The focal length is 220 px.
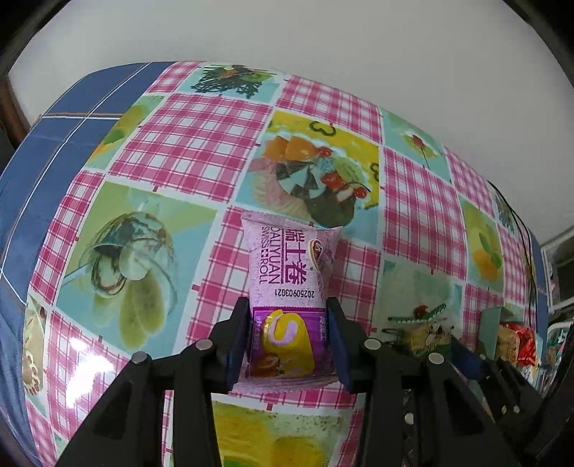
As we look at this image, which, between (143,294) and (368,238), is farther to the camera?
(368,238)

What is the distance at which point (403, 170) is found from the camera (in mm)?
201

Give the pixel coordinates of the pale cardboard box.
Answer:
[490, 323]

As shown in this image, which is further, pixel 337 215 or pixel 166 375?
pixel 337 215

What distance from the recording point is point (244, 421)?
10.6cm

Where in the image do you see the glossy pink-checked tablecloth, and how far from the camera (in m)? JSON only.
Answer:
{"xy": [187, 144], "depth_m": 0.162}

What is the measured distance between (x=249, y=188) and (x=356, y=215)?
8.6 cm

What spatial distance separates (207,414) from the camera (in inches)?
1.73

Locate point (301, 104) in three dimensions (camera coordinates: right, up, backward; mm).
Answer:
(17, 153, -201)

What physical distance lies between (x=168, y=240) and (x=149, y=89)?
0.218m

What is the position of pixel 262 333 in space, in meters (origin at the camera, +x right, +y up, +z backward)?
(-0.010, -0.039, -0.094)

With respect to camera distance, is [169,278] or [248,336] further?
[169,278]

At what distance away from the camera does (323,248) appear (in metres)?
0.118

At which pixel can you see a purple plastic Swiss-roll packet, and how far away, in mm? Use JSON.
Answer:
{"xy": [289, 287], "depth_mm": 103}

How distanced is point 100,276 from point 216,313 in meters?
0.092

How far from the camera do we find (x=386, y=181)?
188 millimetres

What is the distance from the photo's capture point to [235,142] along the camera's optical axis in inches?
6.70

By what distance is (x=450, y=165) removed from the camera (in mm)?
235

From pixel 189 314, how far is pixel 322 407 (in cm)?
10.7

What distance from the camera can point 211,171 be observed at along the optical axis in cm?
15.7
